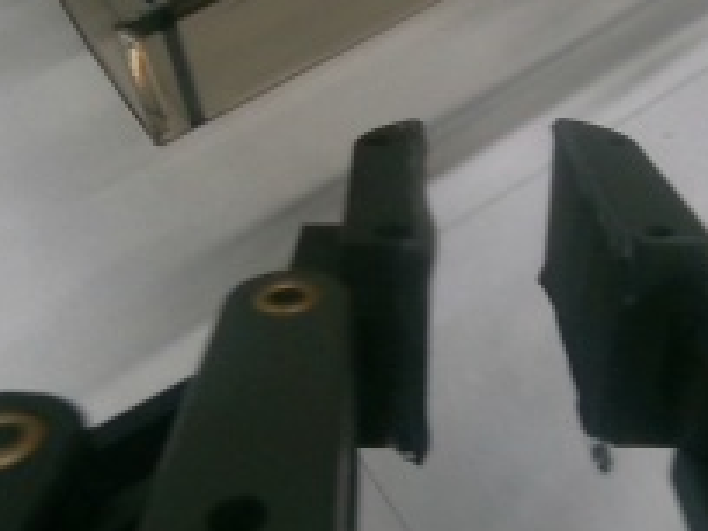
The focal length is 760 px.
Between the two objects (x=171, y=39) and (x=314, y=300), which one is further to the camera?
(x=171, y=39)

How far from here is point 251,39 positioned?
0.367ft

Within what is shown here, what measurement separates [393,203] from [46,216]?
8.8 cm

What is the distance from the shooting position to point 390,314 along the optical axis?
82 mm

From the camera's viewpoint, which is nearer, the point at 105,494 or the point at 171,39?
the point at 105,494

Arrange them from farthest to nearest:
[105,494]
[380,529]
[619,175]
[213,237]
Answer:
[213,237] > [380,529] > [619,175] > [105,494]

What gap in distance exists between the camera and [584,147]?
99 millimetres

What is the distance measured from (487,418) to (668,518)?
0.117ft

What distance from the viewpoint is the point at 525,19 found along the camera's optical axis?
6.77 inches

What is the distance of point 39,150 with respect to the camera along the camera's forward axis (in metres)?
0.16

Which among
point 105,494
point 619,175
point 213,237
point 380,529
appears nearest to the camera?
point 105,494

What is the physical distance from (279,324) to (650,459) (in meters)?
0.09

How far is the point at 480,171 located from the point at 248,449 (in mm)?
106

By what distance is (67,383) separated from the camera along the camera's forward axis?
13.6 centimetres

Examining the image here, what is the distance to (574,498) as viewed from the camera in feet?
0.42

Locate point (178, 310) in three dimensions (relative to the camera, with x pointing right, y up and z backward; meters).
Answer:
(-0.031, -0.008, -0.142)

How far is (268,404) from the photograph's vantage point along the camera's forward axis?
6.6 centimetres

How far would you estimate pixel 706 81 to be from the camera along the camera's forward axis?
16.5cm

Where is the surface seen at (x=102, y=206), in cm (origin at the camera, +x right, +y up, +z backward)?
(-4.8, 1.1, -15.1)

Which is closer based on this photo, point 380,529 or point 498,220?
point 380,529

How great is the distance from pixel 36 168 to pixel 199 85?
0.06 metres

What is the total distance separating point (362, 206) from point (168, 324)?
0.211ft

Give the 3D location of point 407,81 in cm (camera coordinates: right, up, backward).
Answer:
(1.2, 4.0, -16.4)
